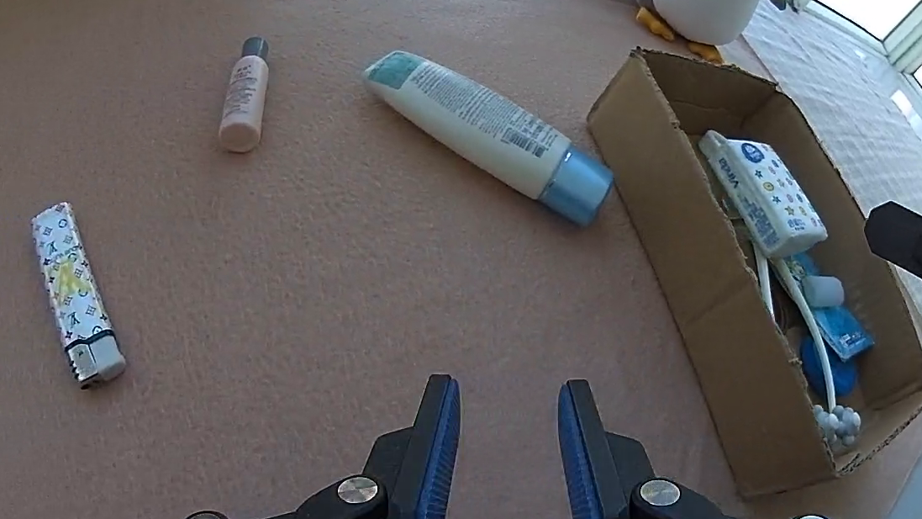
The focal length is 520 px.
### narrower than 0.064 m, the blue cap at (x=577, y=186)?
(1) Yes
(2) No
1

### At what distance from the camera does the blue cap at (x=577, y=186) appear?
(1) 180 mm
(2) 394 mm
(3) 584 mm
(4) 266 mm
4

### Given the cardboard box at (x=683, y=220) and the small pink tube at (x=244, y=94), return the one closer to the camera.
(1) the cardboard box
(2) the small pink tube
2

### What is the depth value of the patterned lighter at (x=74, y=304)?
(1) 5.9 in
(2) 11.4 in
1

